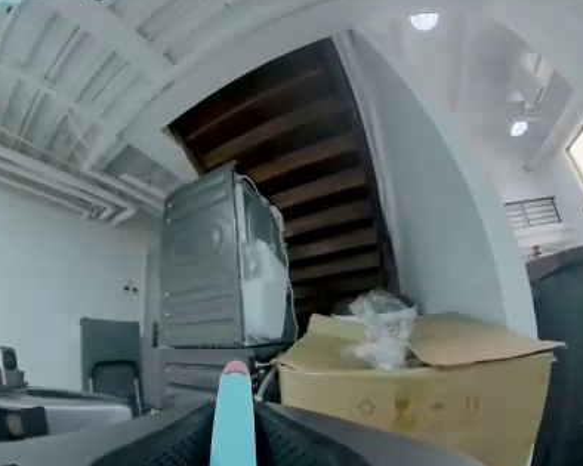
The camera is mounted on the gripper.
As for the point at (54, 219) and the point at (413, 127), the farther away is the point at (54, 219).
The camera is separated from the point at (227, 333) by 2.5 ft.
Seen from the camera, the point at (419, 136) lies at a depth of 3.0 ft.
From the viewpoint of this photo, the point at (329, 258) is 7.8 ft away.
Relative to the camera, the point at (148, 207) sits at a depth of 7.1 ft.
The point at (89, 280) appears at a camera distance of 5.4 ft.
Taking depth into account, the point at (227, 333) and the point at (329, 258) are 5.7 ft apart.
